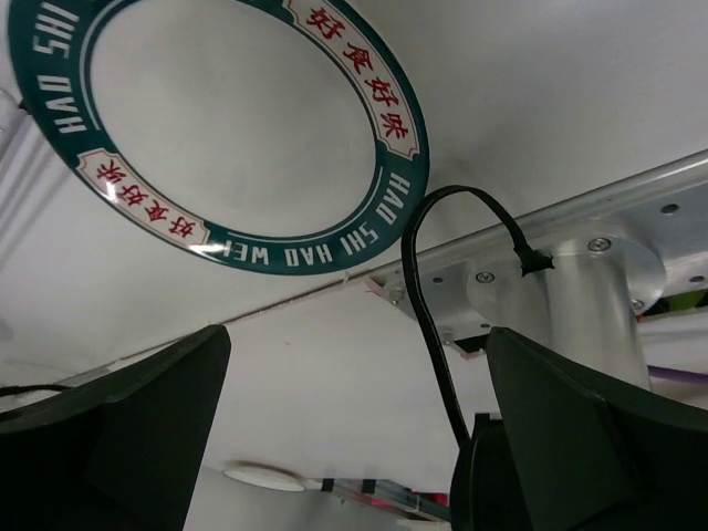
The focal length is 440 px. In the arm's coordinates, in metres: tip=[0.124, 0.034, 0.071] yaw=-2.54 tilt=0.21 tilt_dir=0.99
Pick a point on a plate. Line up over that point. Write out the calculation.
Plate: at (251, 129)
Where the gripper would land: (389, 172)
Offset right in the picture ~ -0.065 m
Offset up in the picture ~ 0.011 m
Picture right, in the arm's axes = (cos(yaw), sin(yaw)) = (cos(-2.54), sin(-2.54)) = (-0.824, -0.566)
Picture up, in the arm's axes = (-sin(yaw), cos(yaw)) = (0.566, -0.824)
Move = offset right * picture right + offset up * picture up = -0.065 * (-0.824, -0.566) + 0.011 * (0.566, -0.824) = (0.060, 0.028) m
Goal = tip + move = (0.124, 0.034) + (0.060, 0.028) = (0.184, 0.062) m
Length of the move = sqrt(0.060**2 + 0.028**2) = 0.066 m
Already lined up (within 0.02 m)? 0.066 >= 0.02, so no
